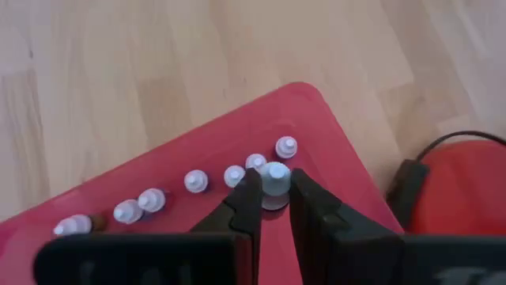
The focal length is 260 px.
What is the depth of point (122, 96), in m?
0.25
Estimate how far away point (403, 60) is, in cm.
27.3
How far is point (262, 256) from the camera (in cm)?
22.5
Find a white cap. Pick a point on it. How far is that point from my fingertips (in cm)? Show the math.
Where the fingertips would meet: at (277, 185), depth ≈ 10.9 cm
White cap: at (150, 201), depth ≈ 19.3 cm
Forward = object depth - fingertip depth = 19.3 - 10.9 = 8.4 cm
Right of the fingertips ≈ -8.7 cm
Down from the fingertips ≈ 2.6 cm
Distance = √(forward² + right² + down²) = √(8.4² + (-8.7)² + 2.6²) = 12.4 cm
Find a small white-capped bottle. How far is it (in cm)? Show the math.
Pixel: (287, 142)
Opposite edges: (286, 136), (286, 158)
Size in pixels = 158 - 136 = 22 px
Physical size ≈ 1.8 cm
Depth = focal length · physical size / size in pixels = 260 · 1.8 / 22 = 21.3 cm
